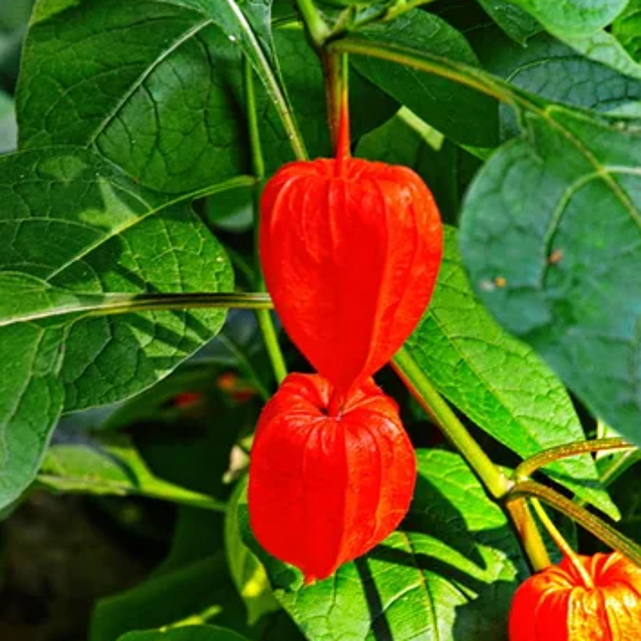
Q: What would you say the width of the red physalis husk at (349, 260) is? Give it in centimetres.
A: Somewhere near 4.6 cm.
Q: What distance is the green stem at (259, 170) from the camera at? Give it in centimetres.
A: Close to 58.0 cm.
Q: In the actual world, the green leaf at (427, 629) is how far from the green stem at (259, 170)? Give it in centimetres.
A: About 13.8 cm apart.
